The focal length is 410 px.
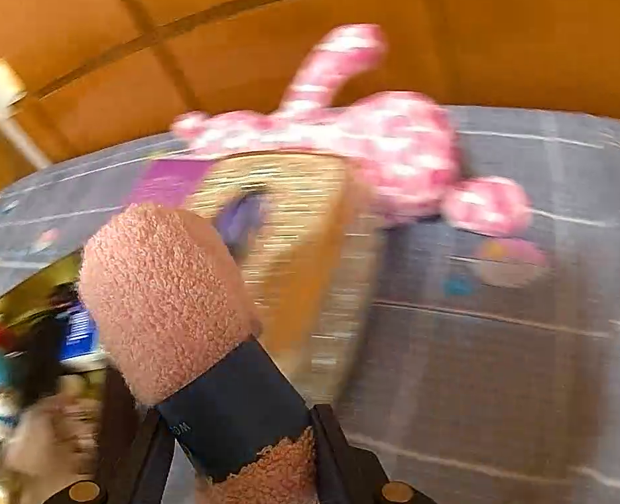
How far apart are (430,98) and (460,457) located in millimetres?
405

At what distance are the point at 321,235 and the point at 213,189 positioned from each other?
0.089 meters

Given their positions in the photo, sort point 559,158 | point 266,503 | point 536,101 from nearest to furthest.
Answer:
1. point 266,503
2. point 559,158
3. point 536,101

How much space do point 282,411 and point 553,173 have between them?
339 mm

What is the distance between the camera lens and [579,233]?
0.277 metres

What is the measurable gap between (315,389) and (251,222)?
0.098 m

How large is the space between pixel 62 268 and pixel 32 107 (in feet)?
1.797

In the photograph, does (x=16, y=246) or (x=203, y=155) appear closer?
(x=203, y=155)

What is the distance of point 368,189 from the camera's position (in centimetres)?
22.9

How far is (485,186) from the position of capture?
28.2cm

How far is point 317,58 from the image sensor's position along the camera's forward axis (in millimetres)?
297

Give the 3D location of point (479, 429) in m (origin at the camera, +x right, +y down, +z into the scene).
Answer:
(0.105, 0.100, 0.212)

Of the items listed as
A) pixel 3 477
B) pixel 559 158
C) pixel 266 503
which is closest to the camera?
pixel 266 503

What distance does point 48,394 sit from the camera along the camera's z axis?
10.85 inches

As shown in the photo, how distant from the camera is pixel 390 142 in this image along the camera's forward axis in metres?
0.251

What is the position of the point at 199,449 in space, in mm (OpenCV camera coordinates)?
(-27, 51, 93)

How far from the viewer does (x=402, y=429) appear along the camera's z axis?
225 millimetres

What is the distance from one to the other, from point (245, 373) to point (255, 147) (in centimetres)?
21.2

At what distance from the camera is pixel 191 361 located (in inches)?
3.83

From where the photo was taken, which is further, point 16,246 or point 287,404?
point 16,246

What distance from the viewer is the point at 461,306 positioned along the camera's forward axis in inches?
10.58

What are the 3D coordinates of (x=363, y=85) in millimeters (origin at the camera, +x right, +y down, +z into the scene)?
(72, -210, 483)
